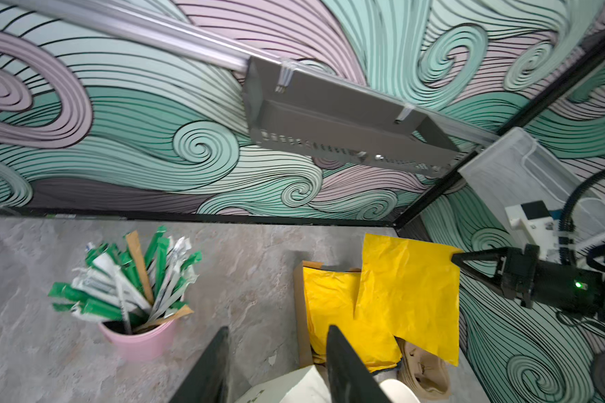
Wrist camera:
Query: How far is the pink cup from where the fingertips are? Give it in mm. Tell me briefly.
Result: roughly 339 mm
